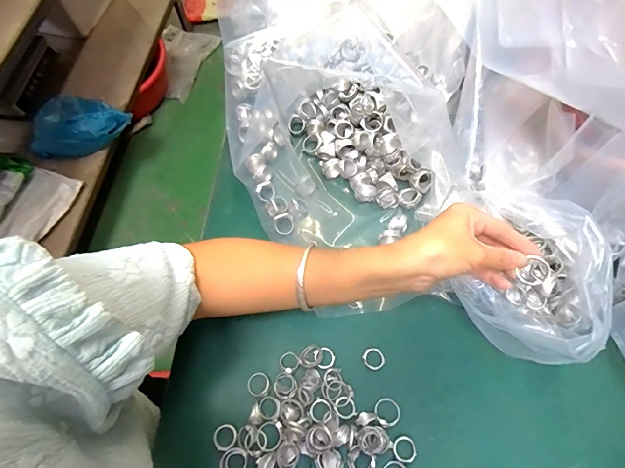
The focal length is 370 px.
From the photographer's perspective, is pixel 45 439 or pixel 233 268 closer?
pixel 45 439

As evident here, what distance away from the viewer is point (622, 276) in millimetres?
401

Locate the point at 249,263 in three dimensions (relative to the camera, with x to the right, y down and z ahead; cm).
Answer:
(-5.6, 2.6, 32.4)

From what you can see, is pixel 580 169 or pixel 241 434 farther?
pixel 580 169

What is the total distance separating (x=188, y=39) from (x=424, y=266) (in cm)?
154.3

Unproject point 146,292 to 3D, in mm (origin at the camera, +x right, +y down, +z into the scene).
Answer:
(-123, 44, 268)

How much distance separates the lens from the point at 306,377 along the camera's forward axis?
0.38m

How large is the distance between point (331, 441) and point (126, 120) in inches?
42.72

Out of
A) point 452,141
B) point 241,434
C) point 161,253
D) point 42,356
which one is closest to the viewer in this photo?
point 42,356

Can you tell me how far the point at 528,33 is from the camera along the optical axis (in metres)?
0.41

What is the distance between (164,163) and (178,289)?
3.765 feet

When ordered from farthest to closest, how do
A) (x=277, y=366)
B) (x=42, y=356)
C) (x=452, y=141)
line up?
(x=452, y=141) → (x=277, y=366) → (x=42, y=356)

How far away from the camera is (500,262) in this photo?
1.005ft

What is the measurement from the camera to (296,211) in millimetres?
450

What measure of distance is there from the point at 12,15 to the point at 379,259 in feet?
3.11

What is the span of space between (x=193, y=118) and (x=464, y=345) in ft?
4.26

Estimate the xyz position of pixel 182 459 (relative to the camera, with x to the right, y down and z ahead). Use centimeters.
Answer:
(-12.6, 21.8, 35.0)

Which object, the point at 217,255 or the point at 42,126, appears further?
the point at 42,126

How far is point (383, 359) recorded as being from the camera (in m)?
0.39

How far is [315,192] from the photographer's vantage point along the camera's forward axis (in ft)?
1.54

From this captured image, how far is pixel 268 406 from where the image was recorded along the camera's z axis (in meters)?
0.37

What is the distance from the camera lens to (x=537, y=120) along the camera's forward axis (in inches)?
18.66

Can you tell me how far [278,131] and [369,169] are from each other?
136 millimetres
